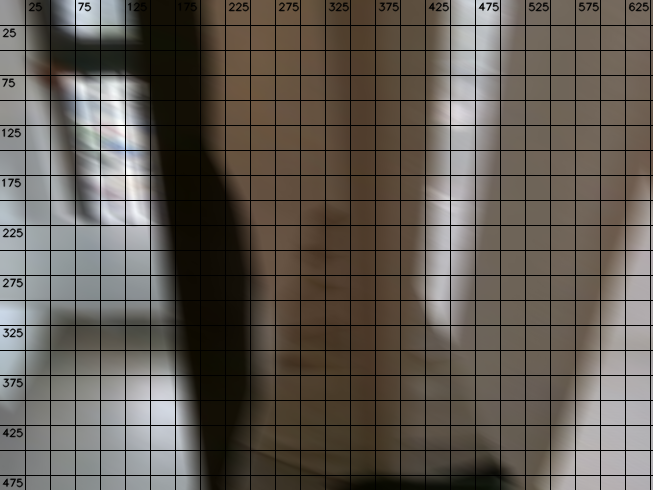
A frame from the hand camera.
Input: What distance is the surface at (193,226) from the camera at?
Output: Around 0.297 meters.
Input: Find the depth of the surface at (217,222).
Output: Around 0.304 meters.
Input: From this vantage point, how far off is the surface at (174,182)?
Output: Around 0.292 meters.
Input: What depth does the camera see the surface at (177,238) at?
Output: Around 0.295 meters.
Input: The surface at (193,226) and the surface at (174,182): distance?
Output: Around 0.027 meters.
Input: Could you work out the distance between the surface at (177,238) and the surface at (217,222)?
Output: Around 0.025 meters.
